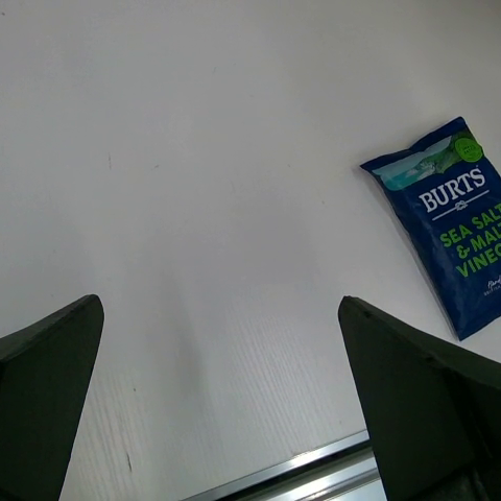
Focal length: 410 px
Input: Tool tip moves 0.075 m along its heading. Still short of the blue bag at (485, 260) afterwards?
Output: yes
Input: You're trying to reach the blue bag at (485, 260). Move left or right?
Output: right
